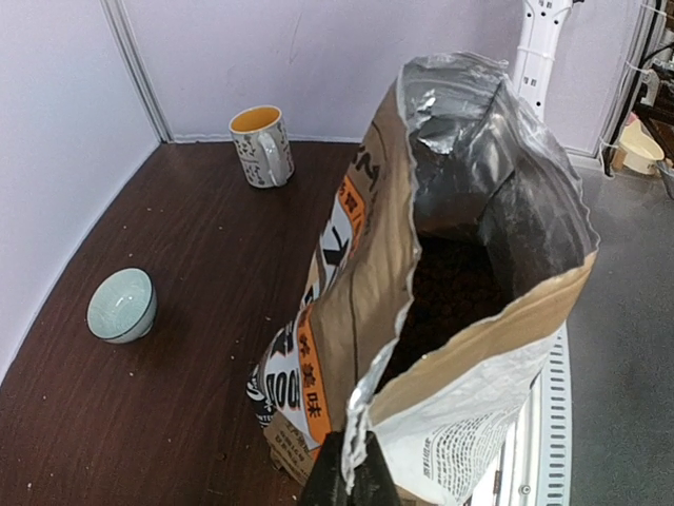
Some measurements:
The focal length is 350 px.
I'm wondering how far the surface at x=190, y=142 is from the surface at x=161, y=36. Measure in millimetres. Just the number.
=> 261
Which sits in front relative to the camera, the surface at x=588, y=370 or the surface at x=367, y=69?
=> surface at x=588, y=370
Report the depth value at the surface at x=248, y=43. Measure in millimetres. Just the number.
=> 584
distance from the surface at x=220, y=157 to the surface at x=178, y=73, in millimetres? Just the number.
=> 238
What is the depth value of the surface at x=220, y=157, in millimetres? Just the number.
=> 677
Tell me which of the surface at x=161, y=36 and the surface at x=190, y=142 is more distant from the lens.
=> surface at x=190, y=142
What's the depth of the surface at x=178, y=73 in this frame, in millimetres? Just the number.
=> 654
